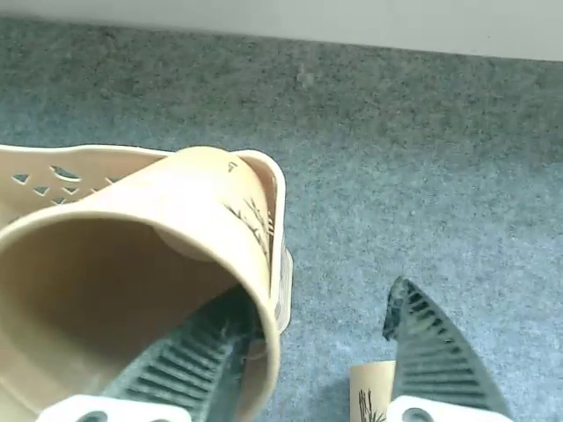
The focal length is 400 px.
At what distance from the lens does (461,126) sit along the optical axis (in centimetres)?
34.2

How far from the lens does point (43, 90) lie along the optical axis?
1.206 feet

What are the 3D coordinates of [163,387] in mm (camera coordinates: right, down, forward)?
(-27, 37, 85)

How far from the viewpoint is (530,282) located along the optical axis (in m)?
0.299

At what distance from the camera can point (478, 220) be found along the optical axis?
315 millimetres

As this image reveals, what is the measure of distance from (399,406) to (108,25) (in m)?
0.433

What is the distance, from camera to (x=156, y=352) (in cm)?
9.1

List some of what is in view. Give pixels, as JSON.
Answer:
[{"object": "cup", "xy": [133, 265]}]

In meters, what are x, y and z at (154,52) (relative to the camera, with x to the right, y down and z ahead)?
(-0.130, -0.151, 0.377)

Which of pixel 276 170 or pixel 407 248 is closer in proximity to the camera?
pixel 276 170

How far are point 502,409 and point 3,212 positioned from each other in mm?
225

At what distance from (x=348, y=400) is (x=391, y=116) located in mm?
231

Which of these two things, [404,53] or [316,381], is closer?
[316,381]

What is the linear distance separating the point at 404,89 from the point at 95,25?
0.995 ft

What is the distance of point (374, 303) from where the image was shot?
0.298 m

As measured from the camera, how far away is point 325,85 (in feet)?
1.180

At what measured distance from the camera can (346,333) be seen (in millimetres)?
291

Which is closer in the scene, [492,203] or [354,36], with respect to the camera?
[492,203]
